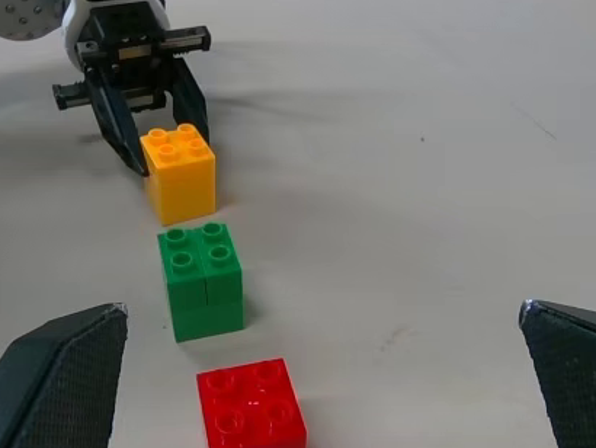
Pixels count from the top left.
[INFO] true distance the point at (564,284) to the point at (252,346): 6 inches.
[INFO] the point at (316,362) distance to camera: 9 inches.
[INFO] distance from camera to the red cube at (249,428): 7 inches.
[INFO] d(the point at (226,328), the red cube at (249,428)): 3 inches.
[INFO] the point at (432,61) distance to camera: 19 inches.
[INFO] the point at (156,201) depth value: 12 inches.
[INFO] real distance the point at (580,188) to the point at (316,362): 8 inches.
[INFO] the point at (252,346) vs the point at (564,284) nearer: The point at (252,346).
